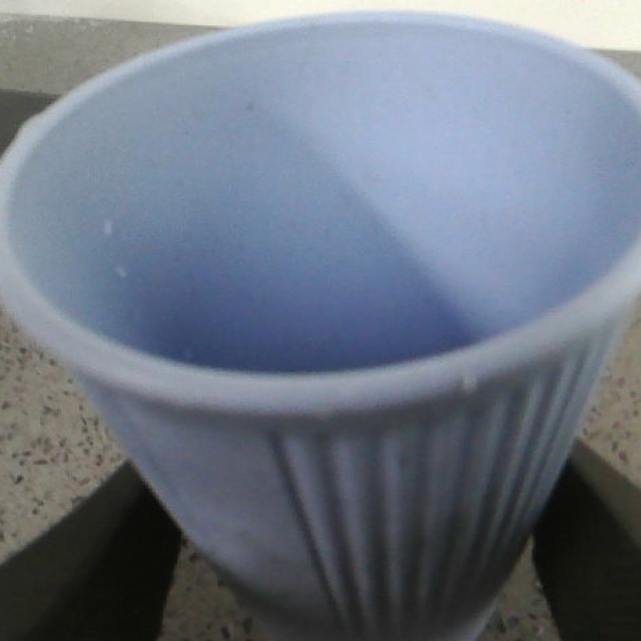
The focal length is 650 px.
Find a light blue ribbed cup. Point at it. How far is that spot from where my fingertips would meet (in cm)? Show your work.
Where the fingertips would meet: pixel (364, 484), depth ≈ 11.7 cm
Light blue ribbed cup: pixel (335, 257), depth ≈ 12.8 cm
Ahead = object depth - fingertip depth = 12.8 - 11.7 = 1.1 cm
Right of the fingertips ≈ -0.6 cm
Down from the fingertips ≈ -4.2 cm
Distance = sqrt(ahead^2 + right^2 + down^2) = sqrt(1.1^2 + (-0.6)^2 + (-4.2)^2) = 4.4 cm
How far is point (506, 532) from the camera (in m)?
0.083
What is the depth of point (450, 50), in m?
0.101
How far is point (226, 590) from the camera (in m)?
0.083
